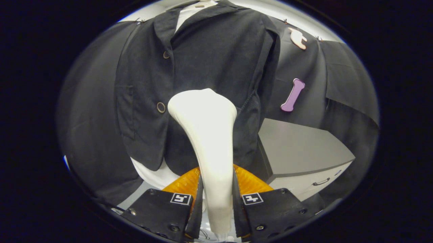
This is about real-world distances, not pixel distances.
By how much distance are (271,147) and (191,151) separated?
18.4 centimetres

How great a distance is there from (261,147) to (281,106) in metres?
0.60

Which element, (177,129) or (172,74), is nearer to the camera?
(172,74)

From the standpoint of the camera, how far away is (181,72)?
16.9 centimetres

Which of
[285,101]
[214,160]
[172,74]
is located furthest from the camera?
[285,101]

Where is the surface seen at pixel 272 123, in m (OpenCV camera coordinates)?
(0.201, -0.010, 0.384)

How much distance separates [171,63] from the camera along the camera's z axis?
0.16 m

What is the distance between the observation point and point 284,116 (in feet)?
2.42

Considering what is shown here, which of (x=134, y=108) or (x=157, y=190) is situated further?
(x=134, y=108)

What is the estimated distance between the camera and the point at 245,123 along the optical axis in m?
0.21

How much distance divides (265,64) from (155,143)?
305 millimetres

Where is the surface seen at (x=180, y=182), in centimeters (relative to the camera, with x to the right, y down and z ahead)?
(-3.8, 6.4, 9.1)

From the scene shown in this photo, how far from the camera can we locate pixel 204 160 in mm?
115

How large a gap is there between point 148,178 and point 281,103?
2.868ft

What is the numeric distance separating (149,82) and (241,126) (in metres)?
0.21

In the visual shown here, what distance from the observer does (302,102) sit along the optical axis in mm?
670

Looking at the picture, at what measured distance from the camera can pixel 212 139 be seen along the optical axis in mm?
121

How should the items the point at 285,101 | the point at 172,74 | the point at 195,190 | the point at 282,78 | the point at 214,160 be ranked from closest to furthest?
1. the point at 195,190
2. the point at 214,160
3. the point at 172,74
4. the point at 282,78
5. the point at 285,101

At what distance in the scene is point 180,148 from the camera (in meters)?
0.23

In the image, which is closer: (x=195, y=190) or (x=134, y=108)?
(x=195, y=190)

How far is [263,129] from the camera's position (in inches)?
12.72

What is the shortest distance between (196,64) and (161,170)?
0.31m

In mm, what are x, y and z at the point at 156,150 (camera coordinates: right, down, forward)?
(-139, 64, 215)
